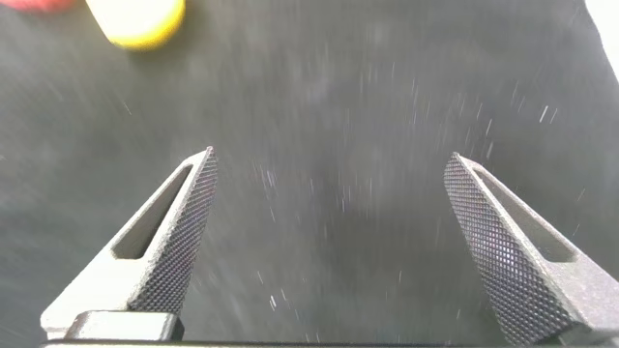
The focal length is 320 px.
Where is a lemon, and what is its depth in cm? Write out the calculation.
Position in the image: (135, 19)
Endpoints: (99, 25), (180, 25)
Span in the image = 180 - 99 = 81 px
Real span ≈ 5.9 cm
Distance = focal length · real span / span in the image = 320 · 5.9 / 81 = 23.3 cm
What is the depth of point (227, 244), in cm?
20.0
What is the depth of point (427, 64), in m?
0.252
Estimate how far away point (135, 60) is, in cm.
25.5
